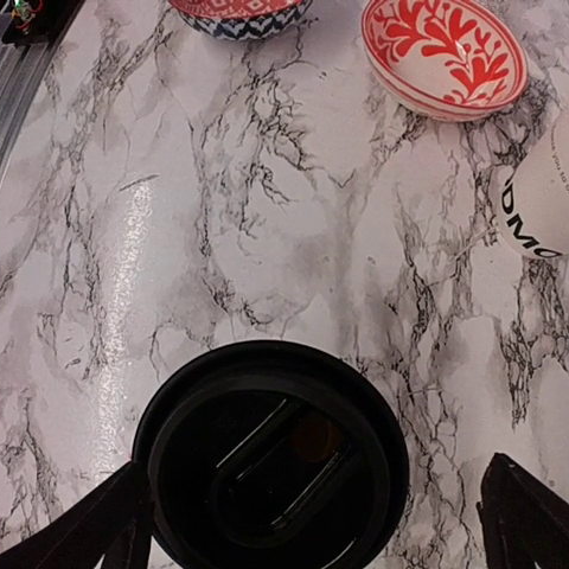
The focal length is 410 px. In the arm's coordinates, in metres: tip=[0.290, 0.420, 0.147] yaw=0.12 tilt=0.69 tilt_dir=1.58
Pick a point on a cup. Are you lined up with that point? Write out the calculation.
Cup: pixel (554, 206)
Going straight down, the gripper lands at: (295, 426)
Offset right in the image: about 0.134 m
Offset up in the image: about 0.111 m
Image right, in the arm's axes = (cos(yaw), sin(yaw)) = (cos(0.12), sin(0.12)) = (0.993, 0.120)
Image up, in the arm's axes = (-sin(yaw), cos(yaw)) = (-0.120, 0.993)
Move = offset right * image right + offset up * image up = 0.134 * (0.993, 0.120) + 0.111 * (-0.120, 0.993) = (0.120, 0.126) m
New position = tip + move = (0.290, 0.420) + (0.120, 0.126) = (0.410, 0.546) m
Length of the move = sqrt(0.120^2 + 0.126^2) = 0.174 m
Lined up (within 0.02 m)? 0.174 >= 0.02, so no
